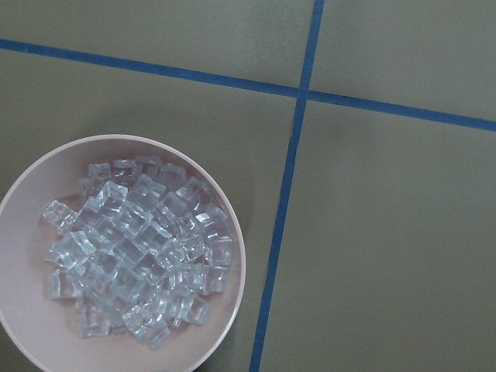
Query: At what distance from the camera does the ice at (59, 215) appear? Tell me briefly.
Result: The camera sees the ice at (59, 215) at a depth of 32.6 centimeters.
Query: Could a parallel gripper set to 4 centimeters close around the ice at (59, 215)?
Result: yes
